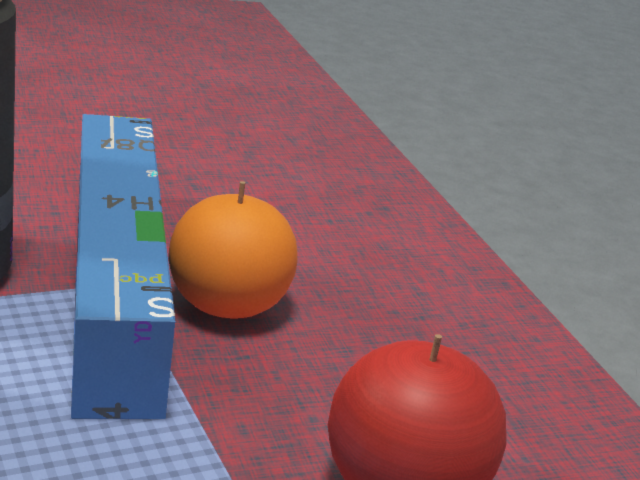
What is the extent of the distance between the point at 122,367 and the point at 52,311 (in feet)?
0.285

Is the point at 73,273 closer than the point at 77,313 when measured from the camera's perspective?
No

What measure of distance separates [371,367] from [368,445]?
2.8 centimetres

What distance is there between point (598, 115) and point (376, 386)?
341.5 centimetres

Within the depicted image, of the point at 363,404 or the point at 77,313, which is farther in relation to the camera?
the point at 77,313

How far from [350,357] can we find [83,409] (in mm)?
128

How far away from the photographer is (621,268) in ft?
8.418

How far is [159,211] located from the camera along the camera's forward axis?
468 mm

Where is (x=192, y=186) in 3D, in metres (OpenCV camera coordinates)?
(-0.075, -0.031, 0.608)

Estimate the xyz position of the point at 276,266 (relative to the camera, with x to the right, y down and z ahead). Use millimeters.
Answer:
(-19, 12, 464)

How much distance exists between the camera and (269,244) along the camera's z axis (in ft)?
1.512

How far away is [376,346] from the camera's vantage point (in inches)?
19.08

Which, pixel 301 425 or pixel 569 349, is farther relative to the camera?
pixel 569 349

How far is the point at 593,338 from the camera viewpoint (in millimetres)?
2242

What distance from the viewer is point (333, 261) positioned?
1.812ft

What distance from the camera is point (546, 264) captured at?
252.4 cm

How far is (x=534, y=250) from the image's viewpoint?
8.474ft

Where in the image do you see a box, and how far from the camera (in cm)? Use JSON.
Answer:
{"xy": [121, 276], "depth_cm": 41.3}
